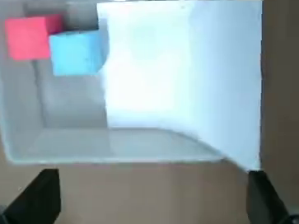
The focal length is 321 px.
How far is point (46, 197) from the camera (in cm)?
12.7
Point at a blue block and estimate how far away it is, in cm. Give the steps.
Pixel: (77, 51)
Edges: (51, 54), (101, 52)
Size in pixels = sqrt((101 - 51)^2 + (54 - 52)^2) = 50 px
Physical size ≈ 7.1 cm
Distance from the camera = focal length * physical size / size in pixels = 321 * 7.1 / 50 = 45.6 cm
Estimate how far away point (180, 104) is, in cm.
52.8
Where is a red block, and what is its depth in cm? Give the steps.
Pixel: (32, 35)
Edges: (32, 17), (36, 59)
Size in pixels = sqrt((36 - 32)^2 + (59 - 17)^2) = 42 px
Physical size ≈ 6.1 cm
Distance from the camera = focal length * physical size / size in pixels = 321 * 6.1 / 42 = 46.6 cm
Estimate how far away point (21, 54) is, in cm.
46.1
